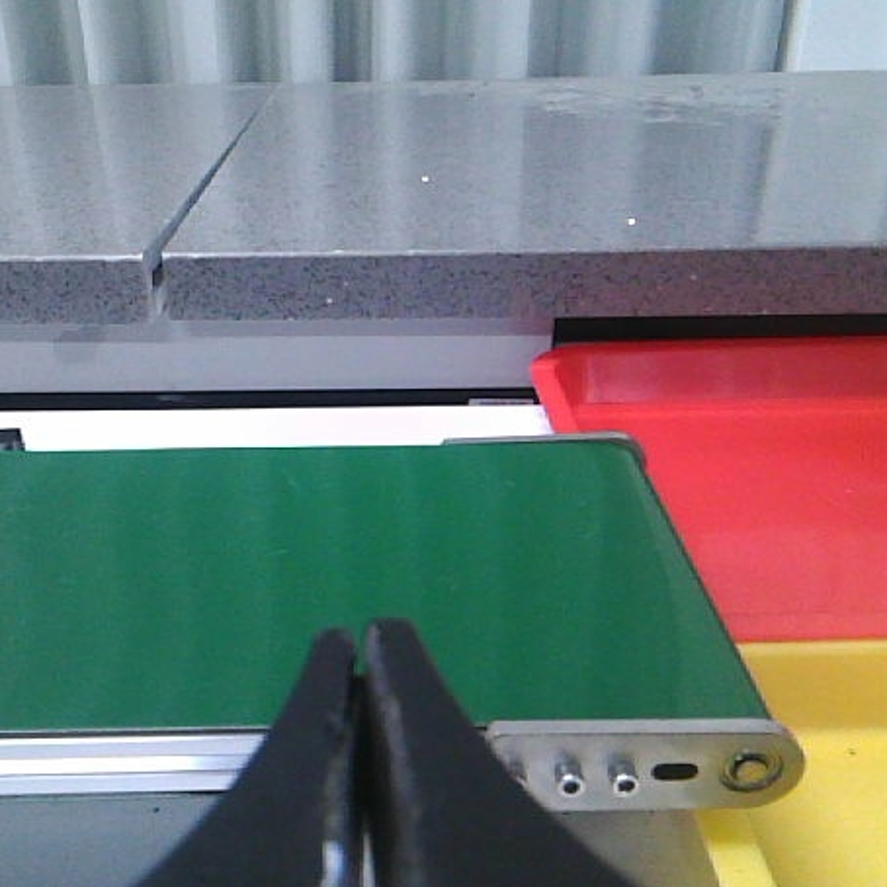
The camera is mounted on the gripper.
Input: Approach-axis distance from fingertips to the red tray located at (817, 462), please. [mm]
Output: 365 millimetres
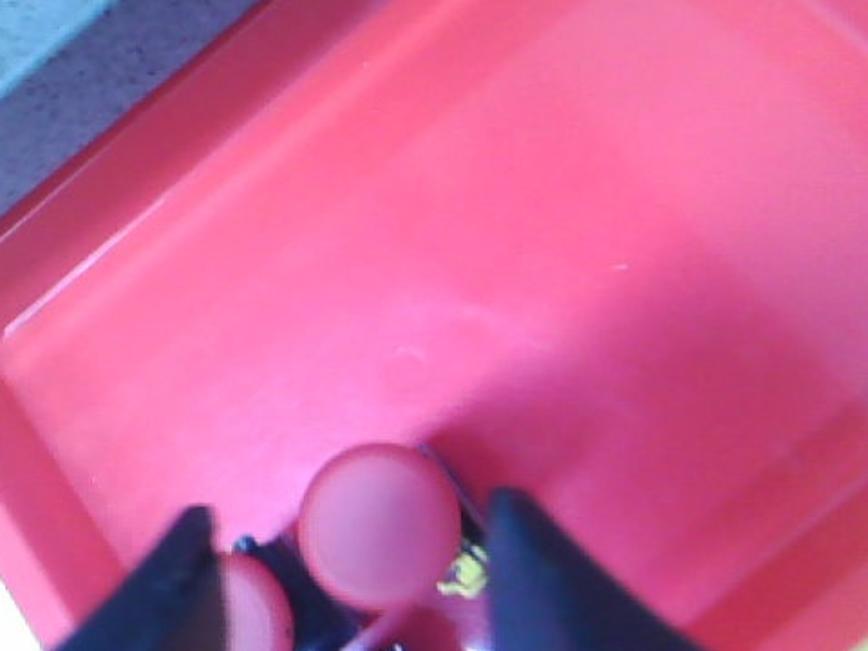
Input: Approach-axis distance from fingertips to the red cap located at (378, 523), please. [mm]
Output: 76 millimetres
